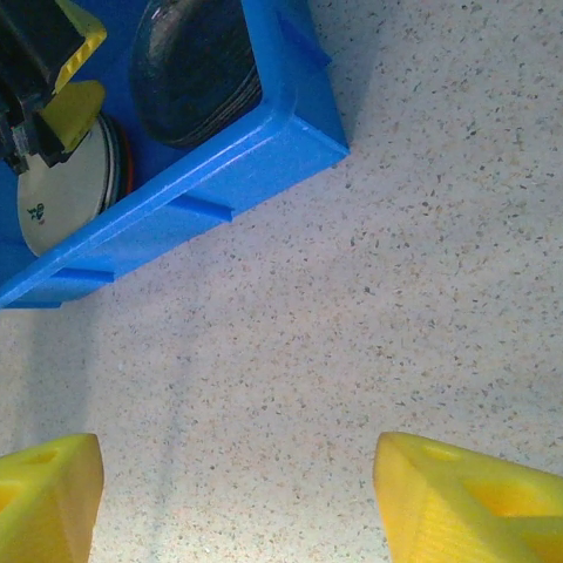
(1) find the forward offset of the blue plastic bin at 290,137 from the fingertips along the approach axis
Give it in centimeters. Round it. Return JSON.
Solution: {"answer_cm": 18}
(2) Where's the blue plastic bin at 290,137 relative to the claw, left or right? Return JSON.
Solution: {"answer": "right"}
